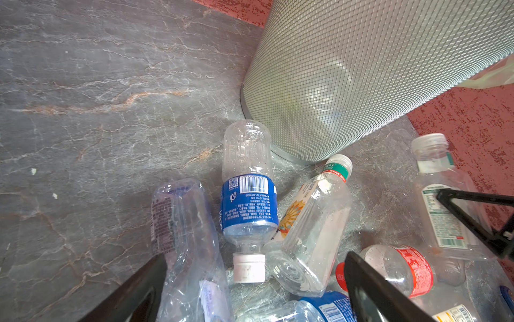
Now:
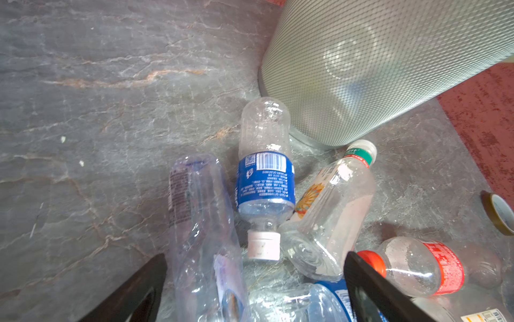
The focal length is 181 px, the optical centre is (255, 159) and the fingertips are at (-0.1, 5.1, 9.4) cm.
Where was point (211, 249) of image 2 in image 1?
[197, 276]
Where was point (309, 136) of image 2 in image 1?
[290, 153]
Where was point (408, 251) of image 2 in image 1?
[384, 258]
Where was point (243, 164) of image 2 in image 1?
[227, 187]
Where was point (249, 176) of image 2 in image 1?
[233, 200]
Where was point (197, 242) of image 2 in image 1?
[183, 270]
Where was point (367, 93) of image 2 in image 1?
[344, 113]
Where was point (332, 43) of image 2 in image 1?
[309, 70]
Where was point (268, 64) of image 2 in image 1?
[250, 85]
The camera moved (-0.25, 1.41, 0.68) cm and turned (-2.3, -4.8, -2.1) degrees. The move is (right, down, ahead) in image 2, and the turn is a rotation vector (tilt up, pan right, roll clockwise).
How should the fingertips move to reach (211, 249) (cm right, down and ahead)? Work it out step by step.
In image 1: (197, 276)
Lens distortion: small, but non-square pixels can throw off triangulation
Estimated depth: about 13.9 cm
Right of the camera: about -3.3 cm
Down from the camera: about 6.4 cm
From the fingertips = (right, down, depth) - fingertips = (-3.3, 6.4, 13.9) - (-0.1, 5.1, 9.4) = (-3.2, 1.3, 4.5) cm
Would the fingertips close on that exact spot? no
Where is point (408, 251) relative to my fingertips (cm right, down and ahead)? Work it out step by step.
In image 1: (384, 258)
Lens distortion: small
Corrected for the turn = (384, 258) rotated by (2.3, 4.8, 2.1) degrees = (401, 260)
Shift in y = 260 - 251 = 9 px, too small to triangulate
Estimated depth: about 21.5 cm
Right of the camera: about 18.3 cm
Down from the camera: about 10.2 cm
From the fingertips = (right, down, depth) - fingertips = (18.3, 10.2, 21.5) - (-0.1, 5.1, 9.4) = (18.4, 5.1, 12.1) cm
Would the fingertips close on that exact spot? no
